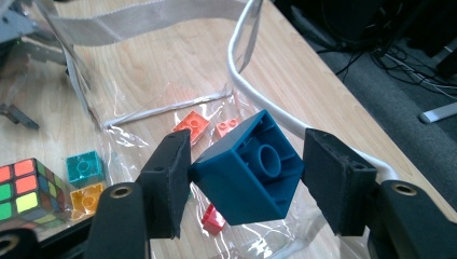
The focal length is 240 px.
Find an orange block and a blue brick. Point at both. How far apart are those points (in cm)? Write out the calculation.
Orange block: at (194, 122), depth ≈ 32.3 cm
Blue brick: at (84, 165), depth ≈ 27.0 cm
Gap in the image plane ≈ 13.1 cm
Depth gap = 32.3 - 27.0 = 5.3 cm
Straight-line distance = √(gap in the image plane² + depth gap²) = √(13.1² + 5.3²) = 14.1 cm
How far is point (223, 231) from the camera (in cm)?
27.3
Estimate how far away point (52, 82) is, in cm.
34.7
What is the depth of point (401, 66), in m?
1.59
